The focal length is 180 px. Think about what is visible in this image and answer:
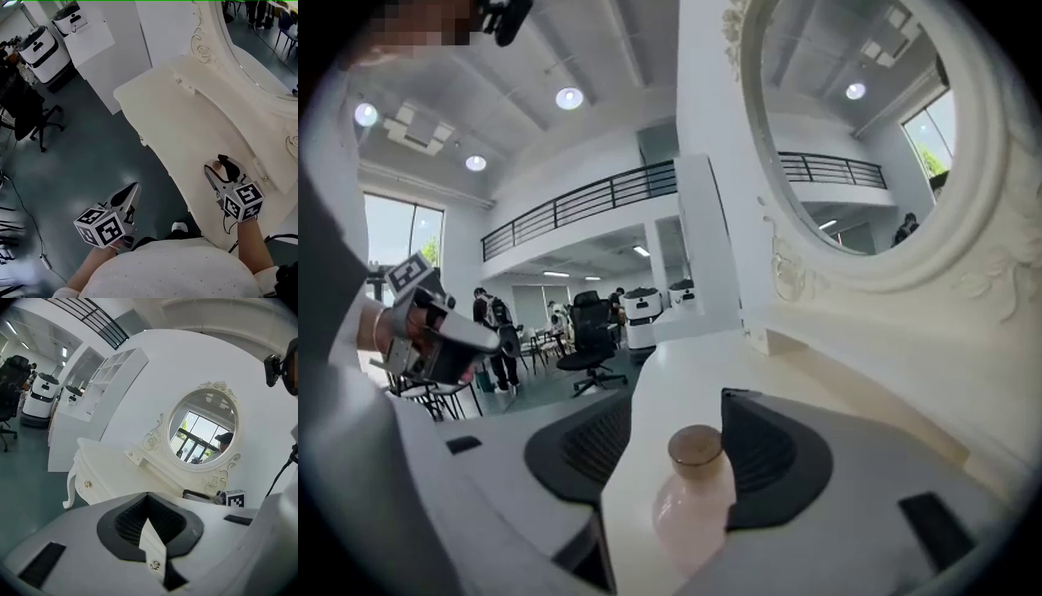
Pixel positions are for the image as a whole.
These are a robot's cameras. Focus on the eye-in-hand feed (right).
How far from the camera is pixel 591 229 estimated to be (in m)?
3.526

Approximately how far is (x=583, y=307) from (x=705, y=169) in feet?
6.156

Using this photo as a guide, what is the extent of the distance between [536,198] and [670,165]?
341.8 centimetres

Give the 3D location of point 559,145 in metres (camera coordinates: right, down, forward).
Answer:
(-2.915, -4.024, 3.625)

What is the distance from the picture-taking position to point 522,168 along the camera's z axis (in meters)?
3.769

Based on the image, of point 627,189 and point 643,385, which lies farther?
point 627,189

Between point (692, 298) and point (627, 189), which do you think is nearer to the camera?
point (692, 298)

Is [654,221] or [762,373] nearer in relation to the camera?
[762,373]

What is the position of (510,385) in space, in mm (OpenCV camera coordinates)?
(-2294, 1235, 2028)

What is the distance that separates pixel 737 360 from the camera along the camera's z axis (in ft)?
1.328

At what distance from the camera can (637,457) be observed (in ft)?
0.595

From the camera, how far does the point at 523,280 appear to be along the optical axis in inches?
207.35

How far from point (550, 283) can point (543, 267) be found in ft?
6.487

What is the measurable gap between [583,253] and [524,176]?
293.2 cm

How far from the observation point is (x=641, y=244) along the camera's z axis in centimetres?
460.9

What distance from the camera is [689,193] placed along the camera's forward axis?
3.825 feet

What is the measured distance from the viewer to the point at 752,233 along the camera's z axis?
2.290 feet

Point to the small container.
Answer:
(696, 500)
